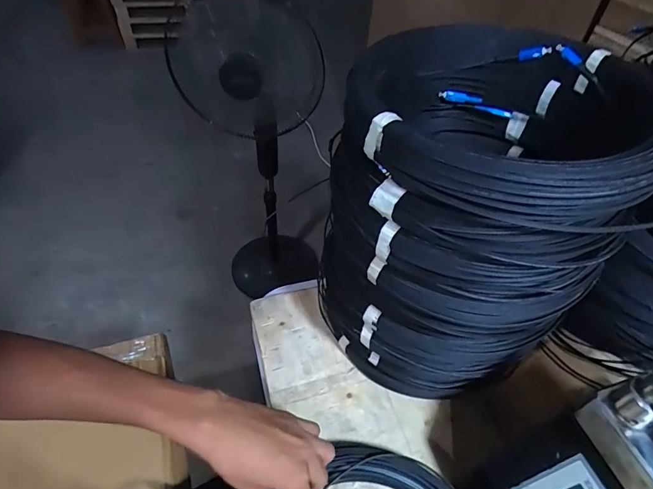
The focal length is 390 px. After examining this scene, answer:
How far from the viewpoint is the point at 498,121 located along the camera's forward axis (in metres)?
0.513

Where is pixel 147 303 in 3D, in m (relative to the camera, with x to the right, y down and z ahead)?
(-0.758, 0.250, 1.682)

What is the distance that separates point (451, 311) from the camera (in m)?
0.396

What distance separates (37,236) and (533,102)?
2.092 meters

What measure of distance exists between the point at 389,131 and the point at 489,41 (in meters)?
0.246

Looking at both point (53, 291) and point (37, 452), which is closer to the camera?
point (37, 452)

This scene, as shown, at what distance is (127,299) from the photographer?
5.541 ft

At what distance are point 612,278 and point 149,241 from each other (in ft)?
5.677

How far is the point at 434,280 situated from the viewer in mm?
367

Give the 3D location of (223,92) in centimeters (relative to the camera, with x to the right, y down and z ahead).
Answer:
(-27.2, -40.4, 103.2)

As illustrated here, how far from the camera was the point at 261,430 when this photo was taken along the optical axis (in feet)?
1.243

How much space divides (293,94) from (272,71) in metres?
0.083

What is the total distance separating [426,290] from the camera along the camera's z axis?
0.385 m

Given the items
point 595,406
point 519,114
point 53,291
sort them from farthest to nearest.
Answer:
1. point 53,291
2. point 519,114
3. point 595,406

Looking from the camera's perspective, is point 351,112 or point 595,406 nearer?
point 595,406

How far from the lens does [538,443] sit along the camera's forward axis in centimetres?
38.3

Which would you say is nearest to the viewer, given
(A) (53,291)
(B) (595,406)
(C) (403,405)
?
(B) (595,406)

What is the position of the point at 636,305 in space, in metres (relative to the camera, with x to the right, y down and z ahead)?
(0.438, 0.085, 0.536)

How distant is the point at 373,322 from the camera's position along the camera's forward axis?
0.466 m

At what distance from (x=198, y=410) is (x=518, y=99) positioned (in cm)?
50.8

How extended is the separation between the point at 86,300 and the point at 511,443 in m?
1.735

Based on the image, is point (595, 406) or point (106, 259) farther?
point (106, 259)

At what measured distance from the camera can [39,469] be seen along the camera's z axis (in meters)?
0.563
